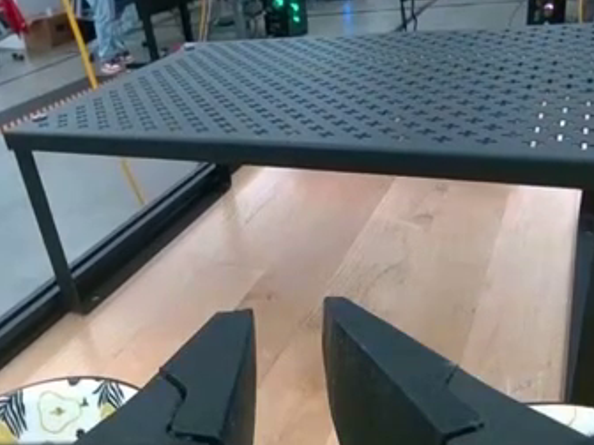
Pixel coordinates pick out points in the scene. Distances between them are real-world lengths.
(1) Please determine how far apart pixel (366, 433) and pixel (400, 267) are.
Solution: about 32.0 cm
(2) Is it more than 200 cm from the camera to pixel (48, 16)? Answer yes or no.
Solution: yes
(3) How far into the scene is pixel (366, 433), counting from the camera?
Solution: about 8.2 cm
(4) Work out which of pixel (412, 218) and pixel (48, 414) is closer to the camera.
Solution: pixel (48, 414)
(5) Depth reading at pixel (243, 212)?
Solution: about 49.6 cm
